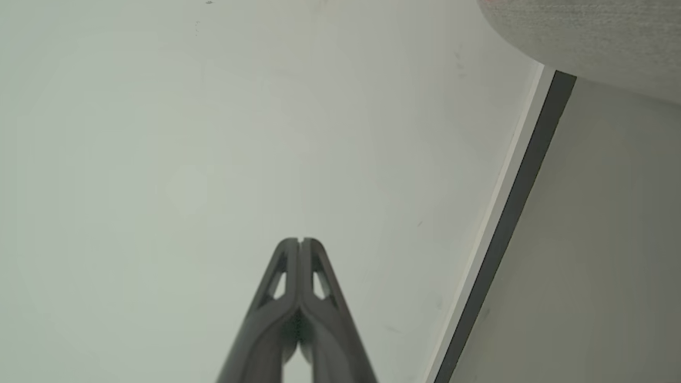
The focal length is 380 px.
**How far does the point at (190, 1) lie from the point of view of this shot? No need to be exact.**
around 49 cm

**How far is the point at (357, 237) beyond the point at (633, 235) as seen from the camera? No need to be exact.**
around 19 cm

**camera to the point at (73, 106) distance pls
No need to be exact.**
around 51 cm

